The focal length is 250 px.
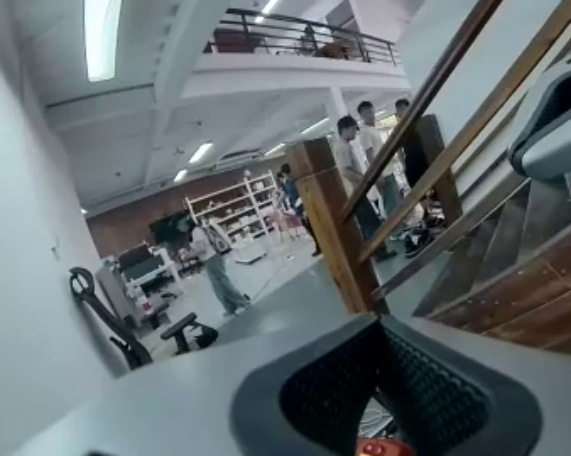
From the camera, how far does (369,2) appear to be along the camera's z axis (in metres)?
4.576

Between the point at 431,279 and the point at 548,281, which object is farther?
the point at 431,279

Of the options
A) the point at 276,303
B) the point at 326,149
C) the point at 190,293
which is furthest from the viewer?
the point at 190,293

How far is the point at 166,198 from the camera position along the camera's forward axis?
249.59 inches

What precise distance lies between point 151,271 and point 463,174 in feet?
18.207

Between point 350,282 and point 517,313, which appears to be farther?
point 350,282

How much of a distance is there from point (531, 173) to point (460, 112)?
7.029 feet

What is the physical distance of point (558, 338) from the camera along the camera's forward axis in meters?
0.578

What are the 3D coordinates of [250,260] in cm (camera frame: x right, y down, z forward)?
(-78.6, 74.1, 601.3)

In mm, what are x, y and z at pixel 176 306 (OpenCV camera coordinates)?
(-2103, 1483, 4990)

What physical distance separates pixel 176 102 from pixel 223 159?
319.7cm

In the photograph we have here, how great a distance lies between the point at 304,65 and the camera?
326.0 cm

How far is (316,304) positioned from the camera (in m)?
2.423

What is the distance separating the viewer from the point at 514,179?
486mm

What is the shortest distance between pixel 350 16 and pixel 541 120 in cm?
661.9

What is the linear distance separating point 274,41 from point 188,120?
71.20 inches

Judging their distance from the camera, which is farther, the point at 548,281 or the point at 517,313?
the point at 517,313

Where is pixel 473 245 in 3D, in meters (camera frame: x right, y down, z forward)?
(1.242, 0.158, 1.398)

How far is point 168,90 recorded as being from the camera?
90.55 inches

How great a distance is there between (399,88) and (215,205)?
194.64 inches

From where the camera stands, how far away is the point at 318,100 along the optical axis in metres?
4.342

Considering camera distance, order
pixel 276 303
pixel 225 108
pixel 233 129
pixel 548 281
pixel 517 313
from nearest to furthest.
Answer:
pixel 548 281 < pixel 517 313 < pixel 276 303 < pixel 225 108 < pixel 233 129

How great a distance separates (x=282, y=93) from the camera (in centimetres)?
344.1
